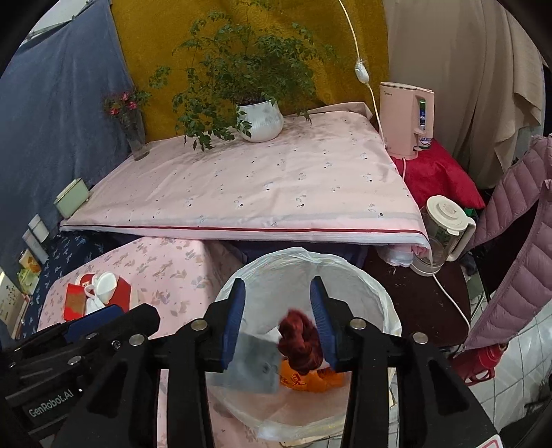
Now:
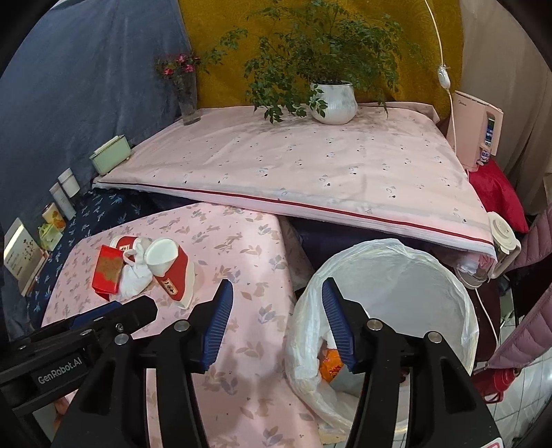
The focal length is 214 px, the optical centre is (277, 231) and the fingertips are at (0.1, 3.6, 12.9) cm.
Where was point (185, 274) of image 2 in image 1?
[129, 301]
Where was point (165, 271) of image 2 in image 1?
[109, 299]
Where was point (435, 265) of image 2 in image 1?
[344, 266]
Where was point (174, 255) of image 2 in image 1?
[114, 286]
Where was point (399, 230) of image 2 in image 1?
[309, 237]
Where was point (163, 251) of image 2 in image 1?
[106, 283]
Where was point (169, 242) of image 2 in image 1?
[110, 275]
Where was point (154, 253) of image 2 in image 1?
[101, 286]
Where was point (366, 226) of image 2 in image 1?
[276, 239]
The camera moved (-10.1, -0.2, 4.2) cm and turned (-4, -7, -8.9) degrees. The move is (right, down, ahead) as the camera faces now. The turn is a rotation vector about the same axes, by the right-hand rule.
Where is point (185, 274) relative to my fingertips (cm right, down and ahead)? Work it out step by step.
Same point in image 1: (129, 301)
Lens distortion: too large to triangulate
Estimated depth ~ 29.1 cm
Right of the camera ~ -13.5 cm
Down from the camera ~ 6.3 cm
From the fingertips = (right, down, depth) - fingertips = (-13.5, 6.3, 29.1) - (0.1, 3.6, 12.9) = (-13.6, 2.7, 16.2) cm
Between the fingers? no
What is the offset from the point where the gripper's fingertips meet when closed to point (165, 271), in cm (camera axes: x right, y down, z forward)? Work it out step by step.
Same point in image 1: (109, 299)
Lens distortion: too large to triangulate
Estimated depth ~ 23.7 cm
Right of the camera ~ -13.9 cm
Down from the camera ~ 5.0 cm
From the fingertips = (right, down, depth) - fingertips = (-13.9, 5.0, 23.7) - (0.1, 3.6, 12.9) = (-14.0, 1.4, 10.8) cm
Between the fingers? no
